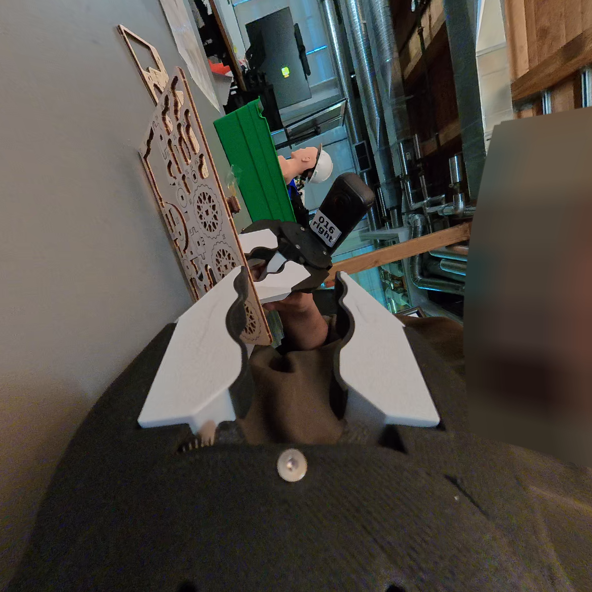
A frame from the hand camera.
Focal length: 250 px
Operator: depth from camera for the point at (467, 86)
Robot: It's 222.2 cm away.
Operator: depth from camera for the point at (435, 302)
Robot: It's 434.0 cm away.
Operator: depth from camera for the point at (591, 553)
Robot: It's 17.7 cm away.
